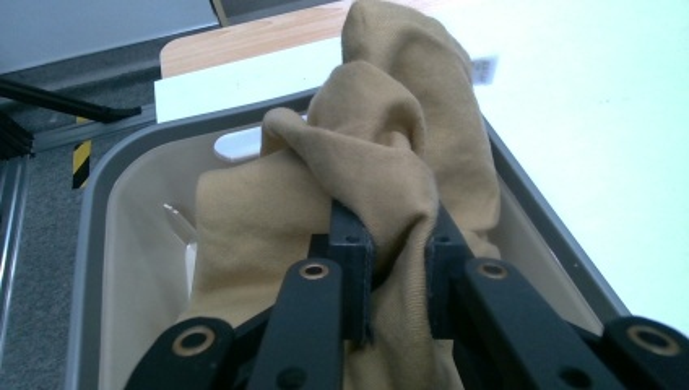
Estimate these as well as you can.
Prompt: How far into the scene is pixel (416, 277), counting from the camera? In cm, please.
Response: Depth: 8 cm.

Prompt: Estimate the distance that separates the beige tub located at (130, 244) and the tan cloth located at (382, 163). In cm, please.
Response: Roughly 15 cm in a straight line.

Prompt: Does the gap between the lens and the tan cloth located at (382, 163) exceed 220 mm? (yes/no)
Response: no

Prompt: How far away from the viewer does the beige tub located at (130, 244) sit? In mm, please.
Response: Approximately 175 mm.

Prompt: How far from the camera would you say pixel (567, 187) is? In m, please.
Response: Approximately 0.26 m.

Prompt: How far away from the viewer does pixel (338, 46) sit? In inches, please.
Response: The depth is 14 in.

